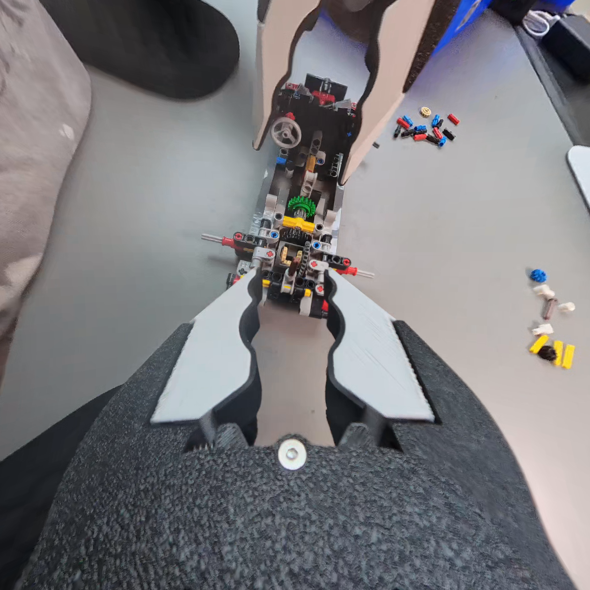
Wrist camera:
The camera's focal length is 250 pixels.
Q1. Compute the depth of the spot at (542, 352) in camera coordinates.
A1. 0.217 m

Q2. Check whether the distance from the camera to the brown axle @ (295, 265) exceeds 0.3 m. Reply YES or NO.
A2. NO

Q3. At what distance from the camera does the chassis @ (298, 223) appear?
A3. 0.178 m

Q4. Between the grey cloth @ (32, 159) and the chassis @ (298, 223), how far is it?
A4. 0.176 m

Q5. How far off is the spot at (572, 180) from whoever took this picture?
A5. 0.307 m

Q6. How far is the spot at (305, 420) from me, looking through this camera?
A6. 0.171 m

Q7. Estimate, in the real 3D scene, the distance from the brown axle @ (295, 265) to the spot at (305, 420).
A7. 0.107 m

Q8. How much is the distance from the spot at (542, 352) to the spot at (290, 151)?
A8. 0.278 m

